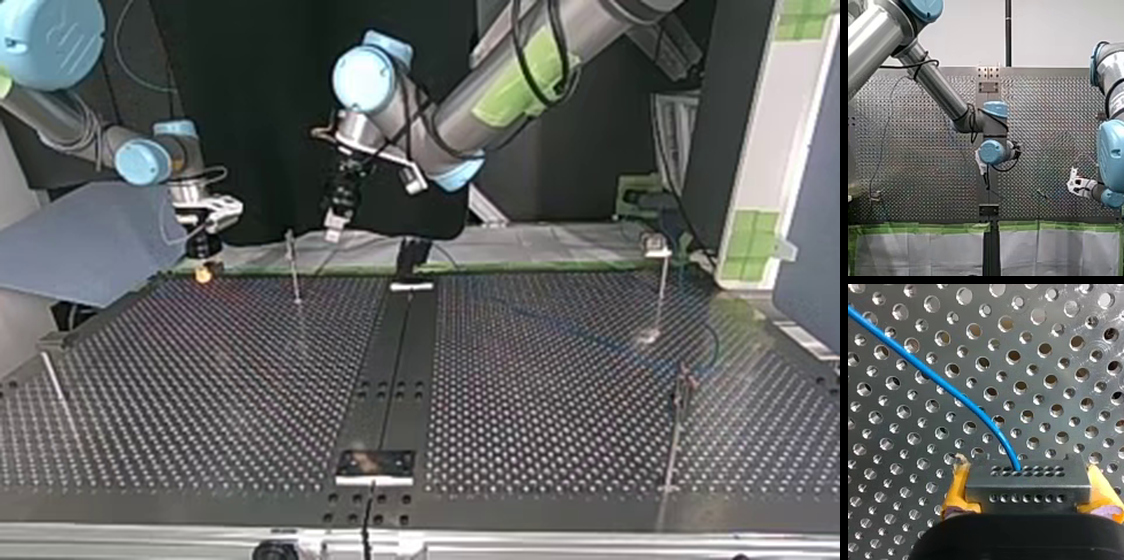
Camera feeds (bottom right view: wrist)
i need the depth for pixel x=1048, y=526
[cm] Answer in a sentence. The distance from the camera to pixel x=1048, y=526 is 8.1cm.
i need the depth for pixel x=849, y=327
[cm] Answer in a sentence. The distance from the camera to pixel x=849, y=327 is 22.4cm.
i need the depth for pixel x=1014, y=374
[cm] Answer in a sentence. The distance from the camera to pixel x=1014, y=374 is 22.1cm.
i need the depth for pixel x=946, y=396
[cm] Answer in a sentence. The distance from the camera to pixel x=946, y=396 is 23.2cm.
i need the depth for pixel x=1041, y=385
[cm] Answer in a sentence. The distance from the camera to pixel x=1041, y=385 is 22.1cm.
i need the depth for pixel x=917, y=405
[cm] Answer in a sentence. The distance from the camera to pixel x=917, y=405 is 23.6cm.
